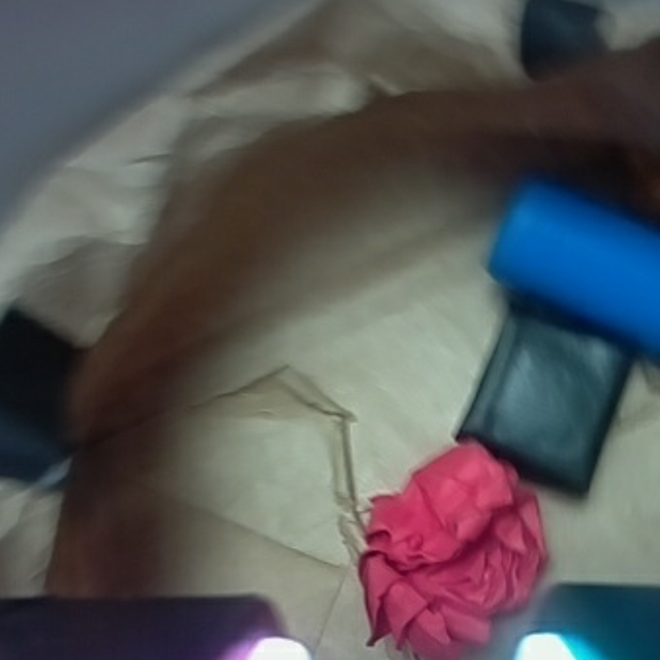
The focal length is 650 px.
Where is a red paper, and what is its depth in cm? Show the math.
Pixel: (453, 555)
Edges: (383, 495), (498, 615)
Size in pixels = √((498 - 383)² + (615 - 495)²) = 166 px
Physical size ≈ 4.7 cm
Distance from the camera = focal length × physical size / size in pixels = 650 × 4.7 / 166 = 18.4 cm
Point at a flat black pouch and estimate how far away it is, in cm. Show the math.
Pixel: (549, 396)
Edges: (518, 471), (576, 332)
Size in pixels = √((576 - 518)² + (471 - 332)²) = 151 px
Physical size ≈ 4.4 cm
Distance from the camera = focal length × physical size / size in pixels = 650 × 4.4 / 151 = 18.9 cm
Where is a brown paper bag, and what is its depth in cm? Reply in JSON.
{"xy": [187, 304], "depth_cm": 21.0}
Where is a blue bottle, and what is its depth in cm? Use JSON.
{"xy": [659, 304], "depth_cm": 17.6}
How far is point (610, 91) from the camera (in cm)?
15.6
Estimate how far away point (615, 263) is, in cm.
17.7
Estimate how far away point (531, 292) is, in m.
0.188
